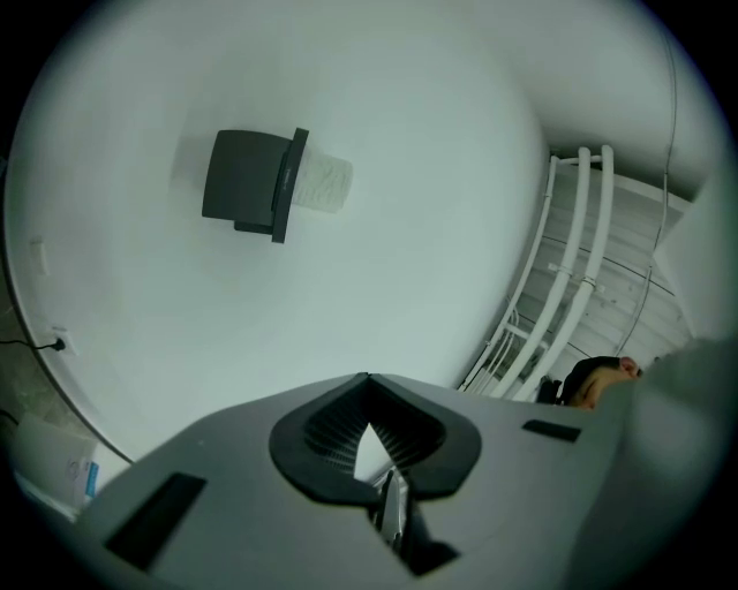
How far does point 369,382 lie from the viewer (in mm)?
99

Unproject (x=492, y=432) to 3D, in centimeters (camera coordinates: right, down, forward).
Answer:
(4.5, 5.0, 4.5)

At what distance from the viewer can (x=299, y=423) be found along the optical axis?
2.20 inches

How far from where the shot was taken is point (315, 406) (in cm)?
6.8

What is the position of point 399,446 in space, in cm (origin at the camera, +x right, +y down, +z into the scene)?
(1.7, 8.4, 7.6)

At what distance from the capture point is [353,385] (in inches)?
3.58

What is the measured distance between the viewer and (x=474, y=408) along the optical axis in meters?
0.061

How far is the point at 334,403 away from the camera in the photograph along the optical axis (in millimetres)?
75

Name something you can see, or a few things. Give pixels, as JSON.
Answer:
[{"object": "holder", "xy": [249, 178]}, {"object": "roll", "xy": [323, 182]}]

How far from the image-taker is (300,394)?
0.256ft

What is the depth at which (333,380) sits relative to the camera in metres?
0.095
